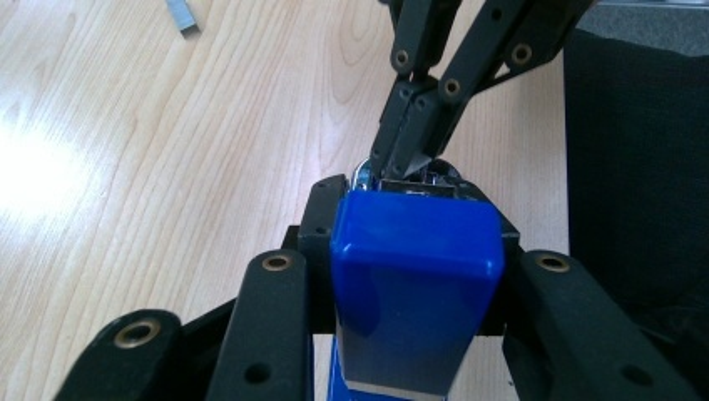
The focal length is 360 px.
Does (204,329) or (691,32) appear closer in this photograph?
(204,329)

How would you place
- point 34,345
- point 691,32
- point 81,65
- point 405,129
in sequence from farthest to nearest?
point 691,32 > point 81,65 > point 34,345 > point 405,129

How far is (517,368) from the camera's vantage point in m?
0.072

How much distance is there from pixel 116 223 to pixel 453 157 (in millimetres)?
193

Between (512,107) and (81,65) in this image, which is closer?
(512,107)

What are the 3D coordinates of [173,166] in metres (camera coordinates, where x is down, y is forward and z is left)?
(-0.021, 0.215, 0.108)

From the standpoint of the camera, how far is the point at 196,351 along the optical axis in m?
0.066

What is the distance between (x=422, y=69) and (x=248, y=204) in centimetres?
12.0

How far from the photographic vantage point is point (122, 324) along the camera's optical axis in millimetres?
60

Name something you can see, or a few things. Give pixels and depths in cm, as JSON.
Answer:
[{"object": "staple strip", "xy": [183, 17], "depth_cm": 25.0}]

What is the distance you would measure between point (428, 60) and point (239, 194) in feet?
0.413

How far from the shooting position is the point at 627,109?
0.793 feet

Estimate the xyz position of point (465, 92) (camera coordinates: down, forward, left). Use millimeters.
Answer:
(-34, 114, -35)

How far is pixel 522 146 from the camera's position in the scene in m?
0.197

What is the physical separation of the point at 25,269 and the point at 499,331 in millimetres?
244

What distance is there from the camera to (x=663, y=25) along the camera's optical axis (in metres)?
0.999

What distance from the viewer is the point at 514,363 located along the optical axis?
7.3 centimetres

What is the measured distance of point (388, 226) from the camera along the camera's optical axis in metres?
0.069
